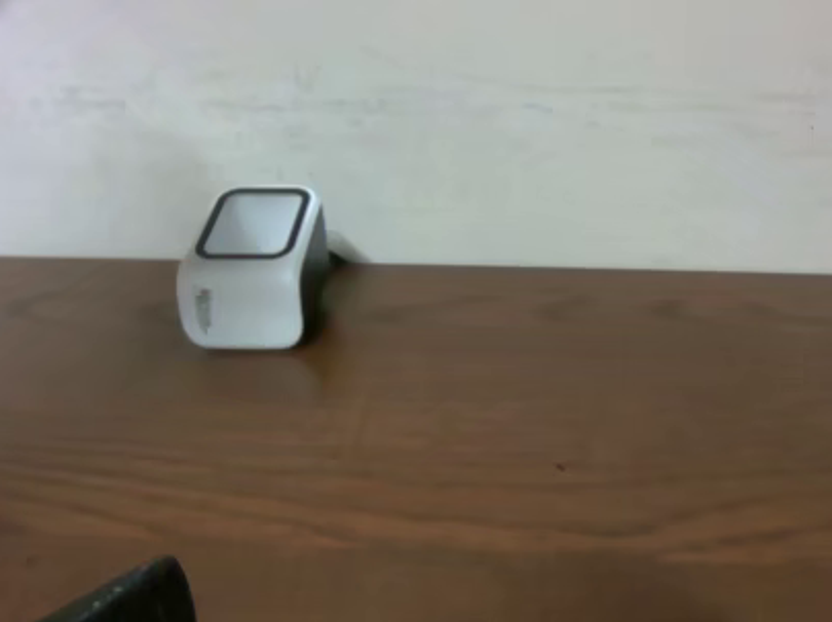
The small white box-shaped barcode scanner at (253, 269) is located 42 cm from the end effector's fingertips.
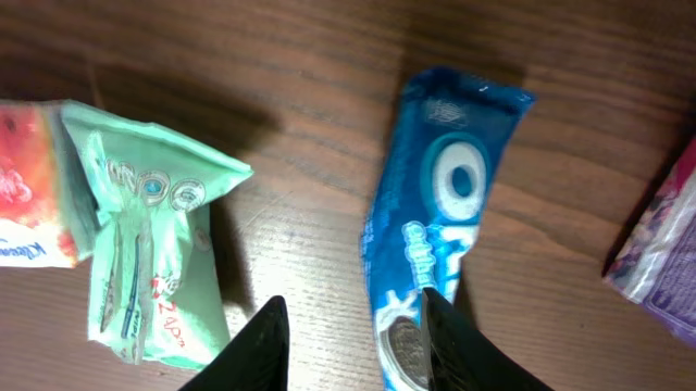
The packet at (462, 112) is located 9 cm from the end effector's fingertips.
